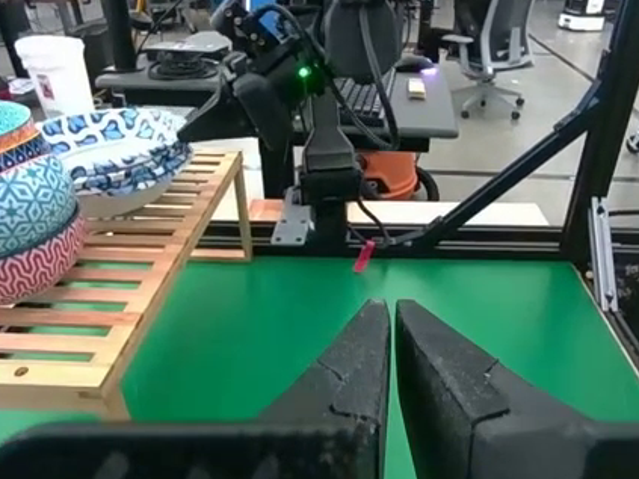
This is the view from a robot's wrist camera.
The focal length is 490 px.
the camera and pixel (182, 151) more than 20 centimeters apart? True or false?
true
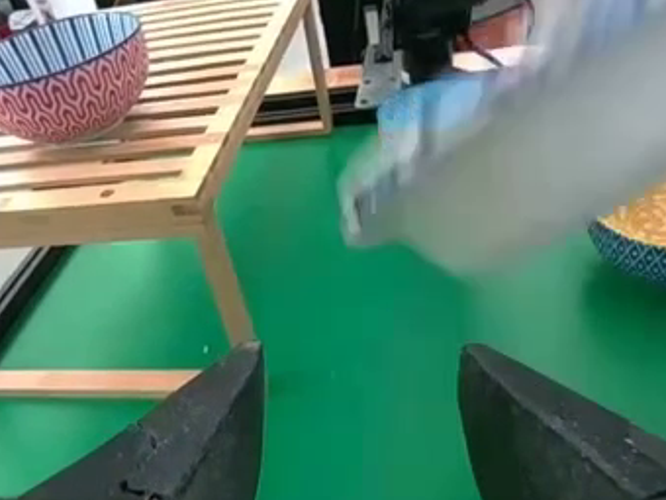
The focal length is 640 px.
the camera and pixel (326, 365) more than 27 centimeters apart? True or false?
true
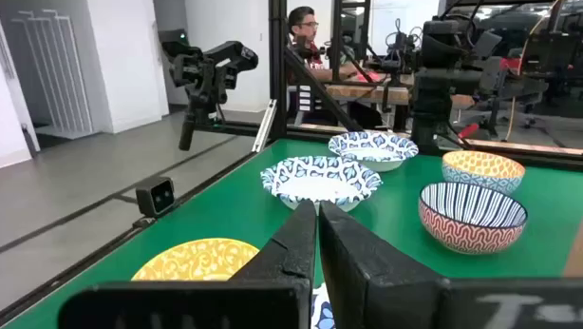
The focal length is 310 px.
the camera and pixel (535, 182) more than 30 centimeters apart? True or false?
true
